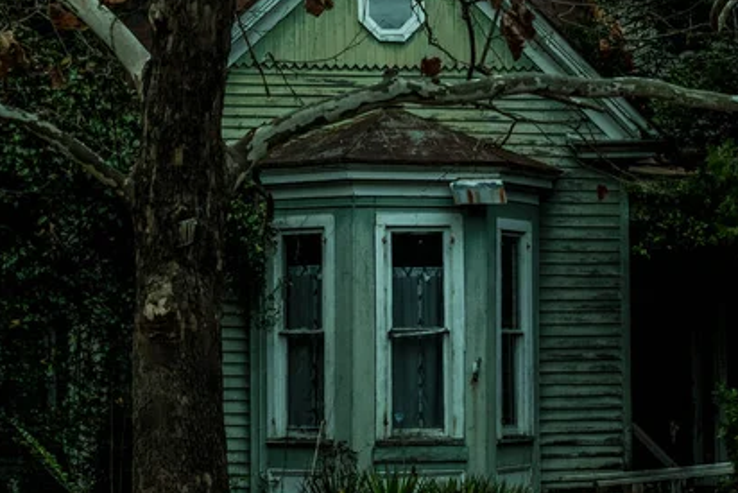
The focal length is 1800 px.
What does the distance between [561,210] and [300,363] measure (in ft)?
10.2

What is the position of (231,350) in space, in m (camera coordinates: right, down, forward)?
(-1.32, 1.00, 17.36)

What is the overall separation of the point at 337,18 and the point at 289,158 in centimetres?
177

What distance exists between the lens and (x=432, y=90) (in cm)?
953

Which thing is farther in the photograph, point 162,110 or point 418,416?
point 418,416

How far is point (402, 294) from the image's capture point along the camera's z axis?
16745mm

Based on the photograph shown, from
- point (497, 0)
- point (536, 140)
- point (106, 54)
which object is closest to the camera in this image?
point (497, 0)

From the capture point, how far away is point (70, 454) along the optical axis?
1486 centimetres

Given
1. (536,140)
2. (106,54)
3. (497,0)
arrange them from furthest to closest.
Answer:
(536,140) > (106,54) > (497,0)

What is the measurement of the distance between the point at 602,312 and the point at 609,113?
2.01m

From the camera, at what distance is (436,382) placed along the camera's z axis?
16793mm

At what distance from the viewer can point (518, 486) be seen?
1639 centimetres

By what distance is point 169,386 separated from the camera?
8798 mm

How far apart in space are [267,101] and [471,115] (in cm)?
205

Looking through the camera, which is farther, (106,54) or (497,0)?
(106,54)

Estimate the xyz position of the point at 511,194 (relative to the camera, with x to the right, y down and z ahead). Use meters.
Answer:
(1.36, -0.50, 17.16)

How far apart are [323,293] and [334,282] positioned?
19 cm

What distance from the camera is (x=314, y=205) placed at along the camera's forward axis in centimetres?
1680

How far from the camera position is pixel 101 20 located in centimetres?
994

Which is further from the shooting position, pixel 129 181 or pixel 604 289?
pixel 604 289

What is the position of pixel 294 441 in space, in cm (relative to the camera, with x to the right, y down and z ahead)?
(-69, 181, 1675)

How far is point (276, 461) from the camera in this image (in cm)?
1692

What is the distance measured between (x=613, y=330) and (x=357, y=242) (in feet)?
10.3
